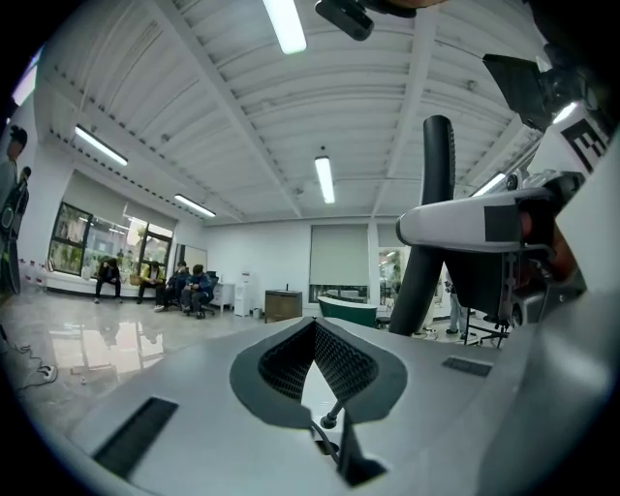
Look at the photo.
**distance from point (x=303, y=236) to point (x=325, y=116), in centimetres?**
Somewhere around 279.7 cm.

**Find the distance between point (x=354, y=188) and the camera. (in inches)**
I'd say 108.6 in.

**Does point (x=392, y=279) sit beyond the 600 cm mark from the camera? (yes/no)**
no

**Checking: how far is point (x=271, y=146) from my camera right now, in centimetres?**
Estimated at 180.4 cm.

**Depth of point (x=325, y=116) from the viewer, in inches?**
It's 53.3 in away.

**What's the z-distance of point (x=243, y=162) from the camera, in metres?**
Roughly 2.068 m.

